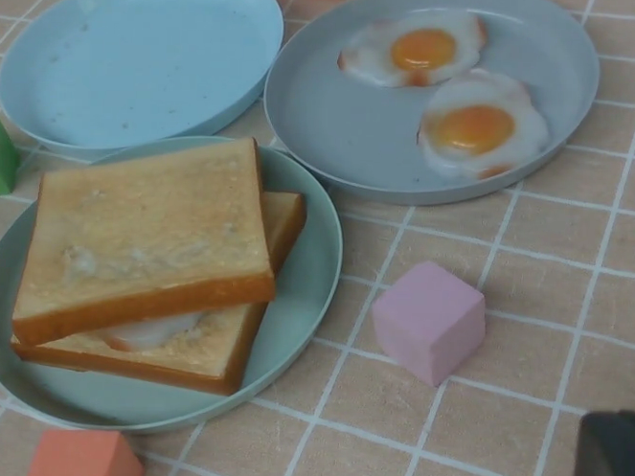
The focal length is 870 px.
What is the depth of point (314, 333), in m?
0.41
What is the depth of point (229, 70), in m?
0.56
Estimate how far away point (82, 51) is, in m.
0.60
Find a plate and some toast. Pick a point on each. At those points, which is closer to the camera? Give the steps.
Plate: at (344, 124), depth ≈ 50.3 cm
Toast: at (147, 250), depth ≈ 40.3 cm
Comparison: 40.3 < 50.3
Closer to the camera: toast
